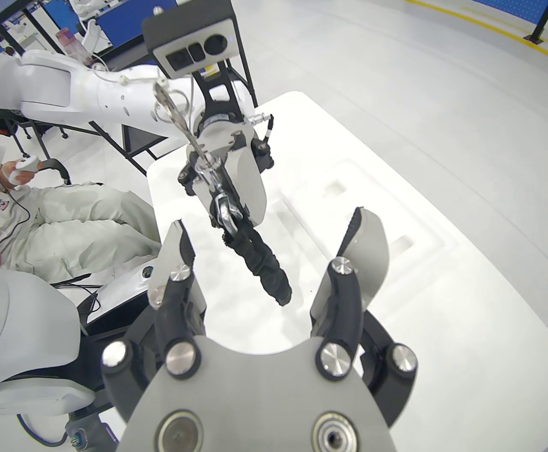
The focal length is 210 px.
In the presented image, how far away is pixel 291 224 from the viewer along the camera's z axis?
0.48m

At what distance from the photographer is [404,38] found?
4.768 feet

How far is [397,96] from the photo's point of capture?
4.037 ft

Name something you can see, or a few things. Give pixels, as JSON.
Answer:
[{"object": "black cable", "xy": [261, 265]}, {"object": "shallow moulded tray", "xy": [385, 222]}]

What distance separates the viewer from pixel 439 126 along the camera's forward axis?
1.09 m

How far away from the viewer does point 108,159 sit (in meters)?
1.63

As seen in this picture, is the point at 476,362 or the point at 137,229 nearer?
the point at 476,362

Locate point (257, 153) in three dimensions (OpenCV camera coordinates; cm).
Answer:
(-1.0, -5.8, 19.0)

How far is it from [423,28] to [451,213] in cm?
164.9

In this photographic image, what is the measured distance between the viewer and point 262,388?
5.2 centimetres

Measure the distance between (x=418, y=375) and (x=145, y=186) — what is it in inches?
64.15

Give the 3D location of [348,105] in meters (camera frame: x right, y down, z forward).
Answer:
(0.517, -0.703, 1.275)

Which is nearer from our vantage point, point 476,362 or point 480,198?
point 476,362

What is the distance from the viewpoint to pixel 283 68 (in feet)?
5.19

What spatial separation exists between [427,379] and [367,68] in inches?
68.79

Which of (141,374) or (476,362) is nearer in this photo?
(141,374)

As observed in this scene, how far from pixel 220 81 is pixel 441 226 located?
46.0 cm

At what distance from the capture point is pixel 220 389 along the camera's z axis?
2.04 inches
